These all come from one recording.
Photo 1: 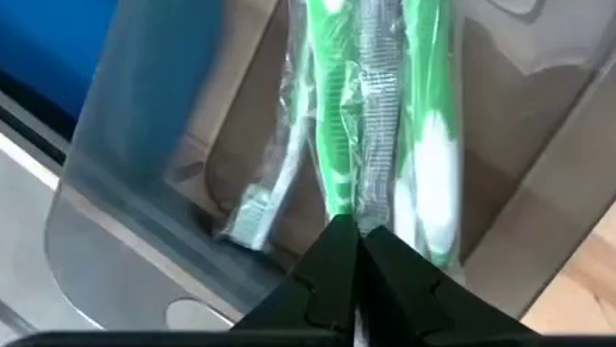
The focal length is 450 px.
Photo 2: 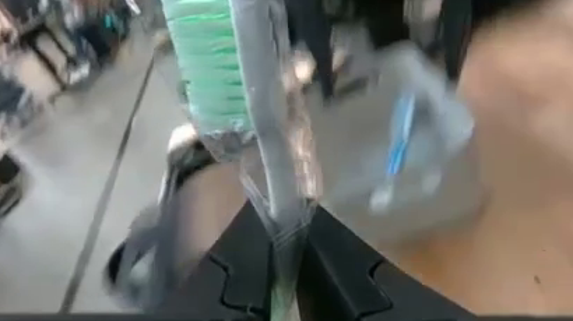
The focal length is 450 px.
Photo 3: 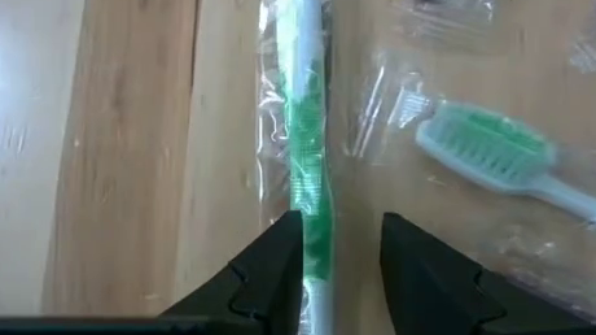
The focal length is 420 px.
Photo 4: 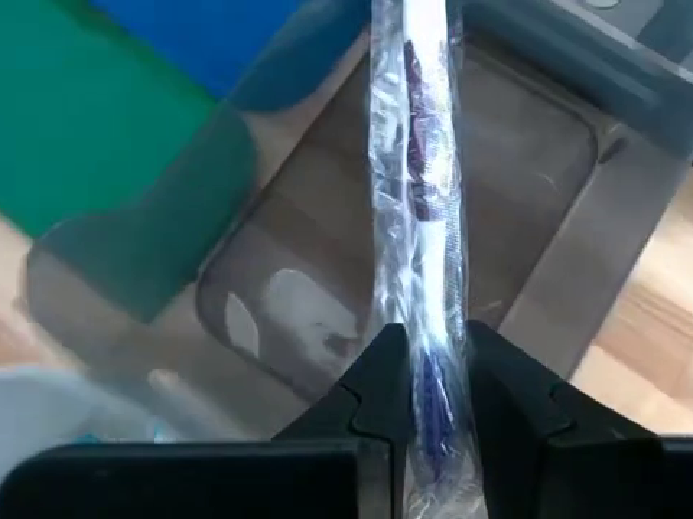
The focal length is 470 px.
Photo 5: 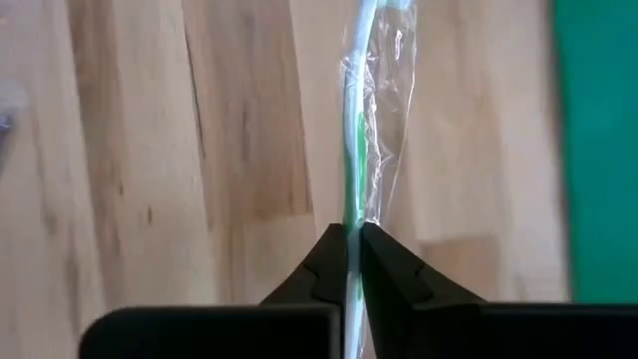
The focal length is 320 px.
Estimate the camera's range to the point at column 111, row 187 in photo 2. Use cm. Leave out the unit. 301.2
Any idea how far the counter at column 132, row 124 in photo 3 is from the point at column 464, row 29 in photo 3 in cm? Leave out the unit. 10.8
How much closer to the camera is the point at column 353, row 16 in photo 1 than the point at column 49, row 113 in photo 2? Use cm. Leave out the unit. 485.8
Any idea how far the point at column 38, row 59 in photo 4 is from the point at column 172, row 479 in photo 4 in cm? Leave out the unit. 26.0
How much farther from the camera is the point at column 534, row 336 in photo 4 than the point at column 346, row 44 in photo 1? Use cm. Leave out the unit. 7.4
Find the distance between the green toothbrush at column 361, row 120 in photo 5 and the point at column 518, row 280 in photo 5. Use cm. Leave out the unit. 10.1
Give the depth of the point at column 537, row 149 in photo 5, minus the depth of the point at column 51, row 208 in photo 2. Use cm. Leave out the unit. -308.8
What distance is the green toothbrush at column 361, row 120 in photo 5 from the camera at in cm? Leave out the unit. 13.6
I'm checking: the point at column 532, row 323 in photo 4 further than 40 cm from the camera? no
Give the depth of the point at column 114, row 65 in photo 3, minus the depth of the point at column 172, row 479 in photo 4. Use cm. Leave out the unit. 10.7
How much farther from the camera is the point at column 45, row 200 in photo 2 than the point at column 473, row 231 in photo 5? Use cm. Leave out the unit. 327.8
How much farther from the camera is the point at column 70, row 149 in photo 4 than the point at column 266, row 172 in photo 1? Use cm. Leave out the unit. 3.3
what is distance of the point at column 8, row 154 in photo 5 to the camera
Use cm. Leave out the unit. 12.3
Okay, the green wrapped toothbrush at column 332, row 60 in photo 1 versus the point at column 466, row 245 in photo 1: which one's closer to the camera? green wrapped toothbrush at column 332, row 60 in photo 1
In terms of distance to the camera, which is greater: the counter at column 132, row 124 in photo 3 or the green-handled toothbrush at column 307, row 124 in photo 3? counter
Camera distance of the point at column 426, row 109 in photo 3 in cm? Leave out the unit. 12.3
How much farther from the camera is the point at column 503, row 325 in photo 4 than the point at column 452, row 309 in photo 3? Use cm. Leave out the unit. 12.6
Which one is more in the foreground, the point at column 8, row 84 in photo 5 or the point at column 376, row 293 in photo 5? point at column 376, row 293 in photo 5
